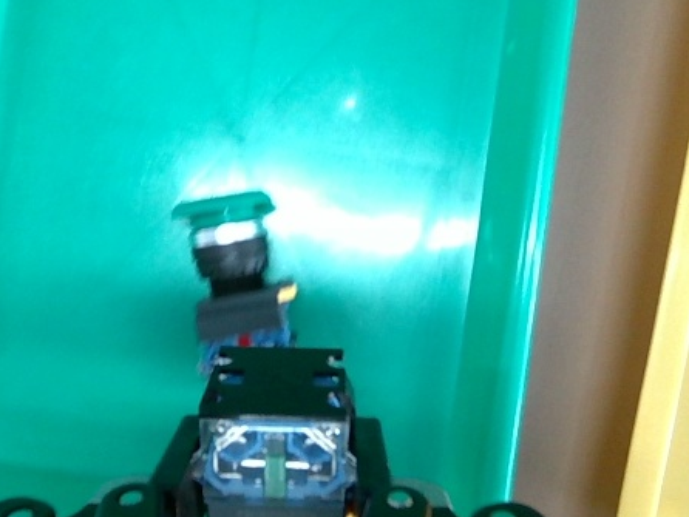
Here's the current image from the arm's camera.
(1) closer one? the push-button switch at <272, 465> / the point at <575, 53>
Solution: the push-button switch at <272, 465>
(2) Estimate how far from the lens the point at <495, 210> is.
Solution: about 25.1 cm
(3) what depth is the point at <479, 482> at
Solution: about 24.1 cm
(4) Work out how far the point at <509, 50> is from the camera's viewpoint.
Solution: about 25.4 cm
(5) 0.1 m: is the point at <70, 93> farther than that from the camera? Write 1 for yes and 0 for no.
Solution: 1
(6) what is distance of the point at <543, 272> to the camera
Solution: about 25.8 cm
